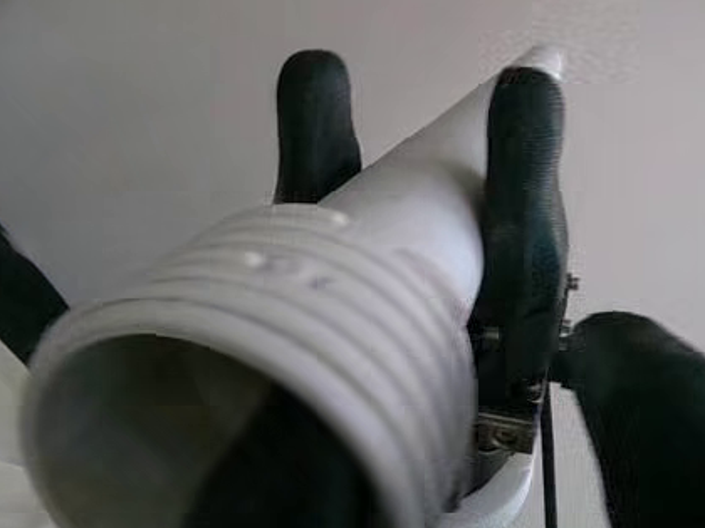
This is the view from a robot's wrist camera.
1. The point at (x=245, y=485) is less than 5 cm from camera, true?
no
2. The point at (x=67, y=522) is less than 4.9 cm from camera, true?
no
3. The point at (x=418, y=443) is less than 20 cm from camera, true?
yes
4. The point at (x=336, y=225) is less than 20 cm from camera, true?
yes
